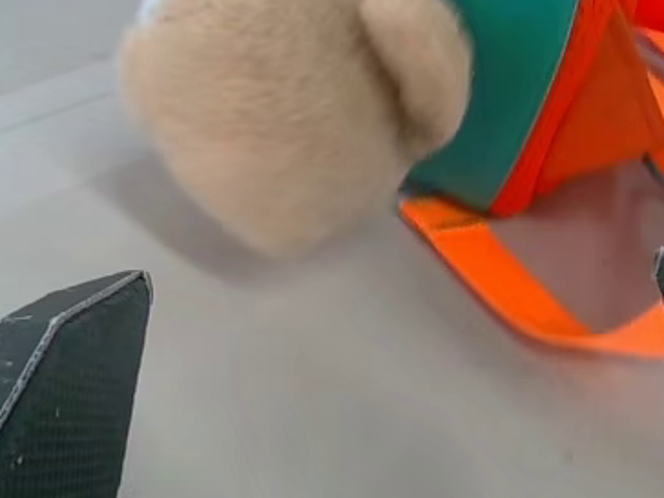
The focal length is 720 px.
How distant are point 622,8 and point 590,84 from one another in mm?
22

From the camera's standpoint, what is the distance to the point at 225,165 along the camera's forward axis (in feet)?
0.55

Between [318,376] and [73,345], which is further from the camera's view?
[318,376]

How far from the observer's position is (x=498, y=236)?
0.753ft

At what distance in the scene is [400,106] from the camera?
17.2 cm

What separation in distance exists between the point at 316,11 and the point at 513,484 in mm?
116

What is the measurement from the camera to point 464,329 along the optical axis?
0.656ft

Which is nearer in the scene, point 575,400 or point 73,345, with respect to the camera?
point 73,345

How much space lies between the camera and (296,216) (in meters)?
0.17

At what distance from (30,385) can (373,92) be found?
117 millimetres

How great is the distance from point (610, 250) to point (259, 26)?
5.52 inches

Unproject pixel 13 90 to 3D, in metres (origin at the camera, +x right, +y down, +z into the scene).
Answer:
(-0.112, -0.056, 0.252)

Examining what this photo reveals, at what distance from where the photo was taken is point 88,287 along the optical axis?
9.2cm

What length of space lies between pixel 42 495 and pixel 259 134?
0.11 m

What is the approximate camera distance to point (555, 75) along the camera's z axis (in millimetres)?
183

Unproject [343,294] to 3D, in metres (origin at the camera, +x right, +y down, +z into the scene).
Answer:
(0.003, 0.013, 0.203)

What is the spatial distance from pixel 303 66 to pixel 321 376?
75 millimetres

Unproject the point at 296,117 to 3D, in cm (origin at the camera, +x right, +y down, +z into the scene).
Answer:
(-0.8, -2.9, 16.1)

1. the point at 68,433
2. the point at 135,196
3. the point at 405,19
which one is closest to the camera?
the point at 68,433

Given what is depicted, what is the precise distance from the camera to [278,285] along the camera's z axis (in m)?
0.20

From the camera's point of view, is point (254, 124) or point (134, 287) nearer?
point (134, 287)

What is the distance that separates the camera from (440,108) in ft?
0.55

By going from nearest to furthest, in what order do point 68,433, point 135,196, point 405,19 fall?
point 68,433 < point 405,19 < point 135,196
